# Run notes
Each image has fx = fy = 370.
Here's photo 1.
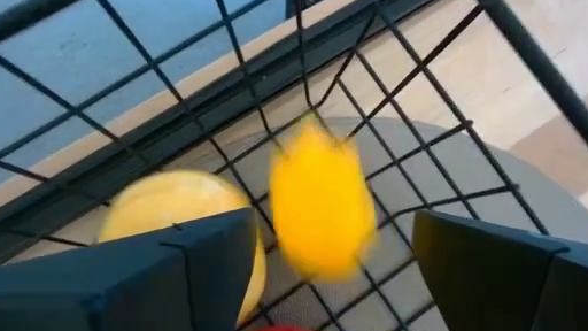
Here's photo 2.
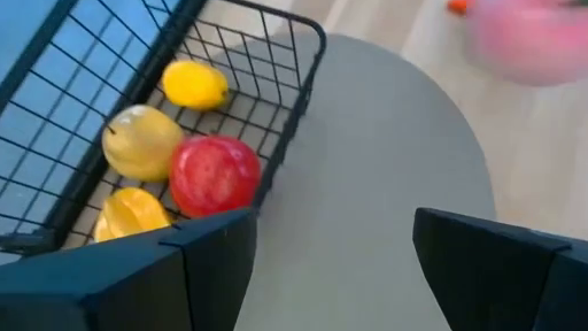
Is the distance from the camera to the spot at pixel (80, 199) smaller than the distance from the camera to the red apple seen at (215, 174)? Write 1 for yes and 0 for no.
0
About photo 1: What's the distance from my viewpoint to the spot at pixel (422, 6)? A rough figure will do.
The depth is 229 millimeters.
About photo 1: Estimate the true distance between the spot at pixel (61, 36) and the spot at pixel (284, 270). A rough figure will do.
Around 1124 millimeters.
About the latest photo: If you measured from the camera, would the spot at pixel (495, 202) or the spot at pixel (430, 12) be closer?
Pretty sure it's the spot at pixel (495, 202).
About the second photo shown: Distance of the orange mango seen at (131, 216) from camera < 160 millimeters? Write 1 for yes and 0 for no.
0
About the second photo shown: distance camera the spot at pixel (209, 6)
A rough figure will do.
Looks like 458 millimeters.
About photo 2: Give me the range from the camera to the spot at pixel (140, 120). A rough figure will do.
Approximately 350 millimeters.
